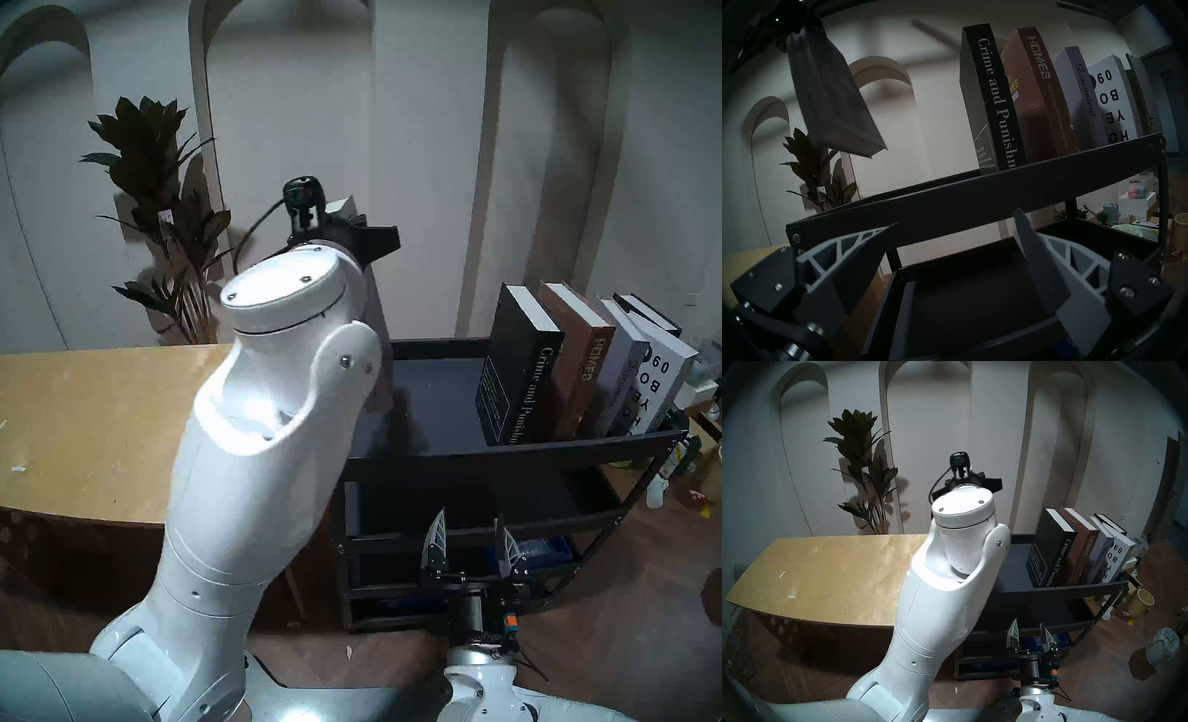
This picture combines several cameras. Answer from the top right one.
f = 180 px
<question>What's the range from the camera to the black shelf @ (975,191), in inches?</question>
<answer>8.2 in.</answer>
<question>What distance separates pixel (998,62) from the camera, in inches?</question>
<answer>8.8 in.</answer>
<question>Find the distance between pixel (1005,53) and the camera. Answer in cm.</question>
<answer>30.0 cm.</answer>
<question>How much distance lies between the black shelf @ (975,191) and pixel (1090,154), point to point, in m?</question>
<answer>0.172 m.</answer>
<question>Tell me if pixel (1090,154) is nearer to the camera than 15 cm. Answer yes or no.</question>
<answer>No.</answer>
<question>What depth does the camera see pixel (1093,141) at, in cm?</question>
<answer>27.0 cm.</answer>
